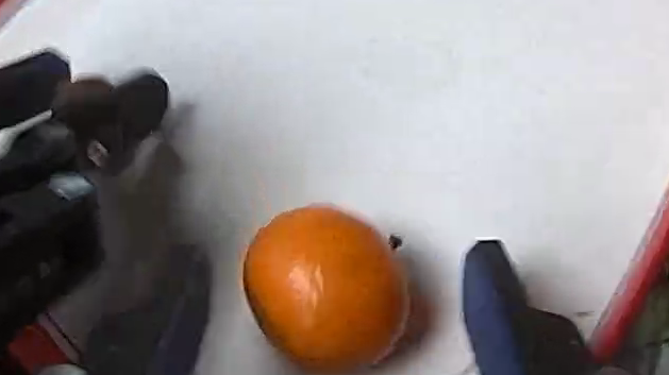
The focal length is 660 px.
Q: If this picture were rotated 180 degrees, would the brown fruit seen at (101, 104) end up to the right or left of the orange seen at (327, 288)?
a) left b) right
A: b
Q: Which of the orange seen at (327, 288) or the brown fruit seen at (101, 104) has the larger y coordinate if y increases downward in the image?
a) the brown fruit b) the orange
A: b
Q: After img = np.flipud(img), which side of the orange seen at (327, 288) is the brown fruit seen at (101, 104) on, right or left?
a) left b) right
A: a
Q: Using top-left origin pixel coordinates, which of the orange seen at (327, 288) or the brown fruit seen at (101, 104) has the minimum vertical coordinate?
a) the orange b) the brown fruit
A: b
